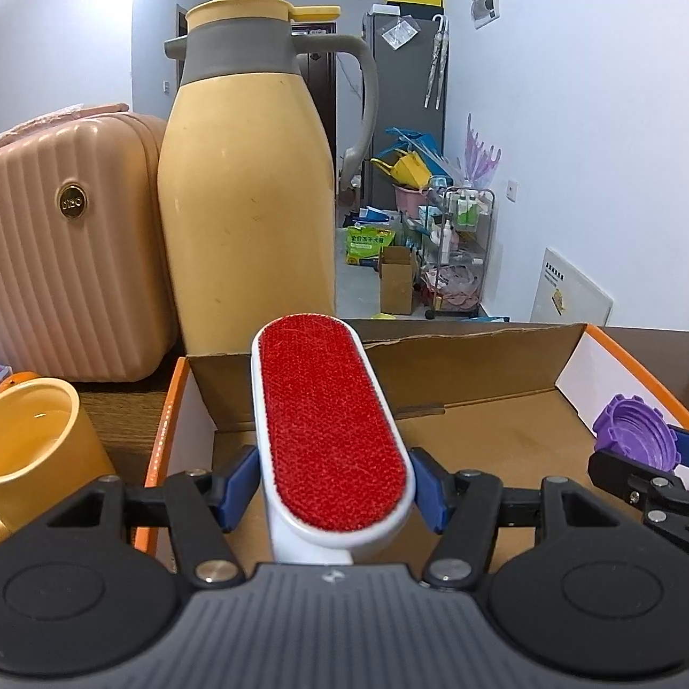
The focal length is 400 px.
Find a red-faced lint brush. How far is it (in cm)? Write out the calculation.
Location: (332, 423)
Edge pixels: (258, 448), (397, 428)
Size in pixels = √((397 − 258)² + (448 − 428)²) = 140 px
Actual size ≈ 5.1 cm
Depth = focal length × actual size / size in pixels = 400 × 5.1 / 140 = 14.6 cm
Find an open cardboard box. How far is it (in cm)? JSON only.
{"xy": [471, 369], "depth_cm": 29.9}
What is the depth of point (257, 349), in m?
0.180
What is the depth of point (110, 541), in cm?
6.1
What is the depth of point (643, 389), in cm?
23.3
